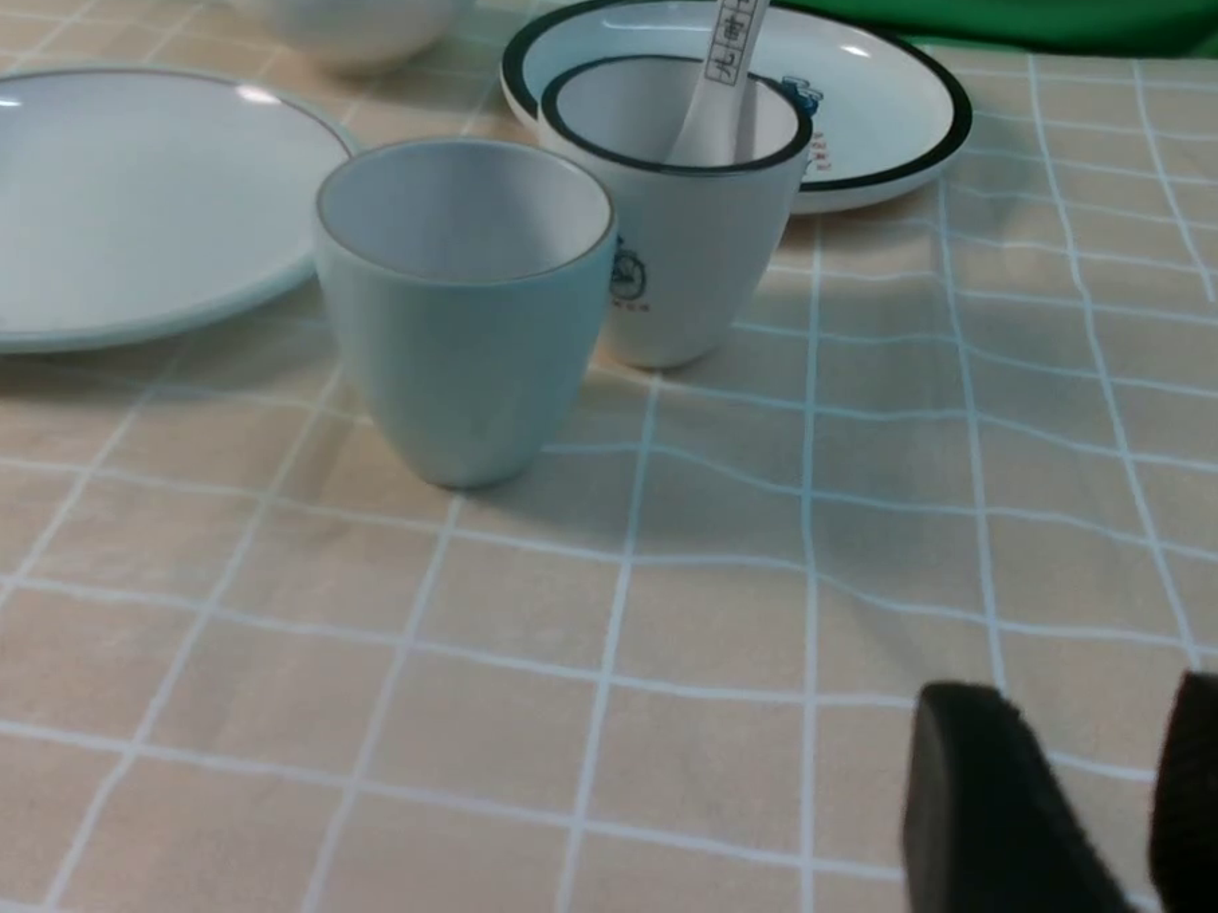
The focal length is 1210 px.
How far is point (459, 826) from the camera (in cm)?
25.2
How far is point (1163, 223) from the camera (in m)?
0.485
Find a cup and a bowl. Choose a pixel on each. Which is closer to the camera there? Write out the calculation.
Cup: pixel (462, 220), depth ≈ 33.1 cm
Bowl: pixel (360, 6), depth ≈ 46.7 cm
Depths: 33.1 < 46.7
Closer to the camera: cup
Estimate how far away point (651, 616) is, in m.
0.301
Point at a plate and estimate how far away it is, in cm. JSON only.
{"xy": [57, 211], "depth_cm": 40.9}
